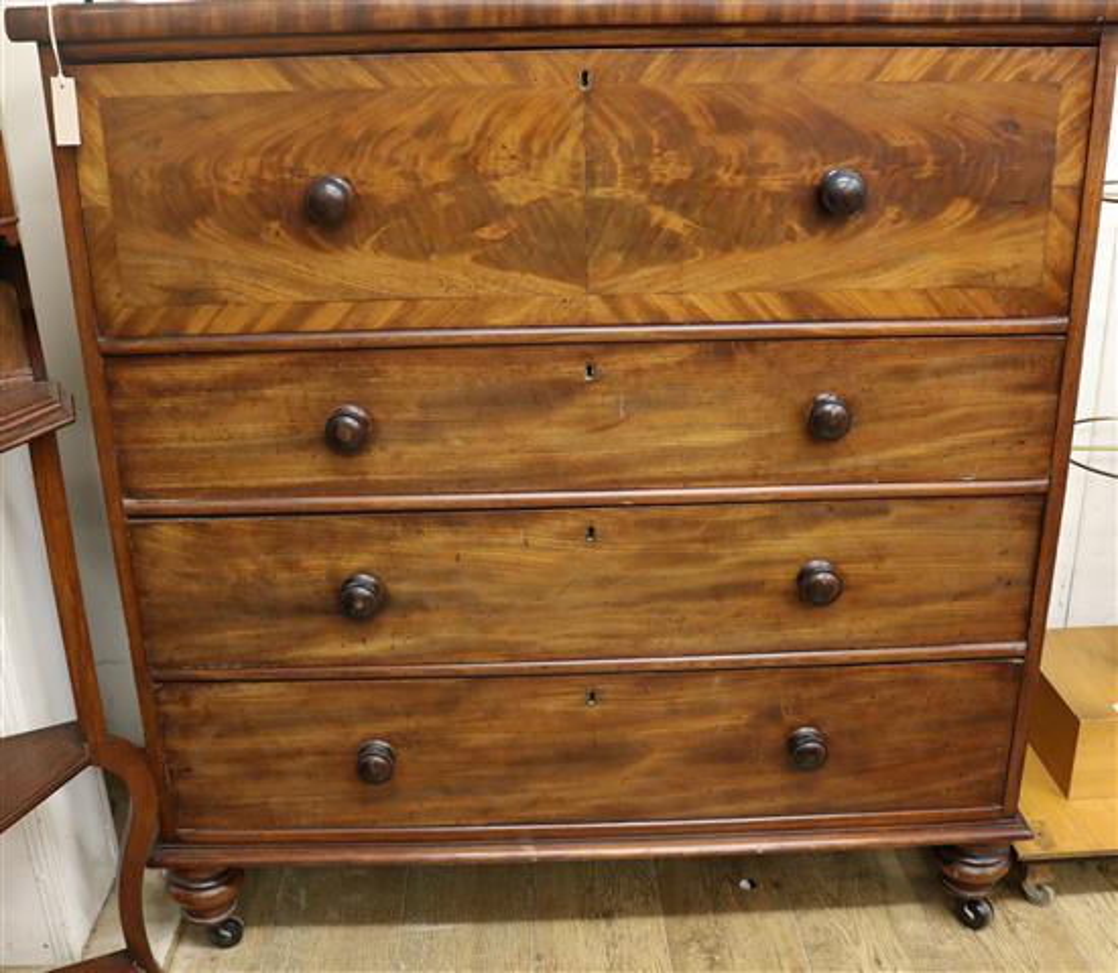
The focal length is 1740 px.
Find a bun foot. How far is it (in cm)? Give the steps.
Pixel: (972, 878)
Opposite edges: (972, 927), (974, 846)
Apparent size = √((974 − 972)² + (927 − 846)²) = 81 px
True size ≈ 11.0 cm
Depth = focal length × true size / apparent size = 1740 × 11.0 / 81 = 236.3 cm
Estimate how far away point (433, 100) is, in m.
1.96
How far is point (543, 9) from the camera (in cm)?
190.9
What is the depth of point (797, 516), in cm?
213.9
